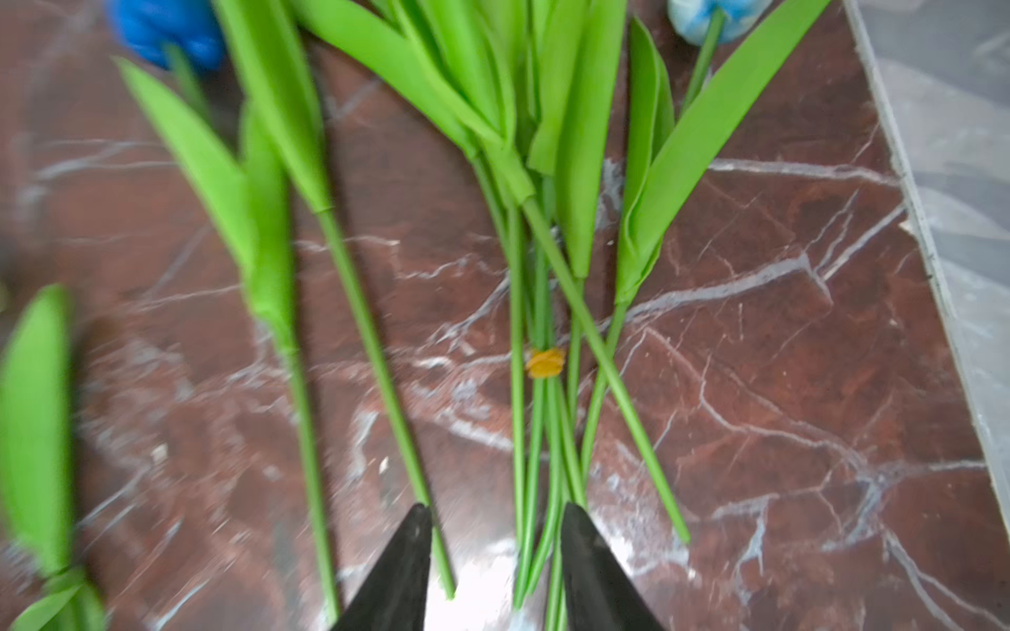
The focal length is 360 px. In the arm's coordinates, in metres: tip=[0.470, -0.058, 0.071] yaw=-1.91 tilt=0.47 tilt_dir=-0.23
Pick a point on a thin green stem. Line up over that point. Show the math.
Thin green stem: at (531, 209)
Where the gripper would land: (495, 439)
Gap right in the picture ≈ 0.013 m
Gap up in the picture ≈ 0.086 m
Picture right, in the arm's axes = (cos(yaw), sin(yaw)) = (cos(-1.91), sin(-1.91)) = (-0.333, -0.943)
Picture up, in the arm's axes = (-sin(yaw), cos(yaw)) = (0.943, -0.333)
Move = gap right × picture right + gap up × picture up = 0.013 × (-0.333, -0.943) + 0.086 × (0.943, -0.333) = (0.077, -0.041) m
Goal = tip + move = (0.470, -0.058) + (0.077, -0.041) = (0.547, -0.099) m
Length of the move = √(0.077² + (-0.041)²) = 0.087 m
Lined up to begin with (within 0.02 m)? 0.087 ≥ 0.02, so no
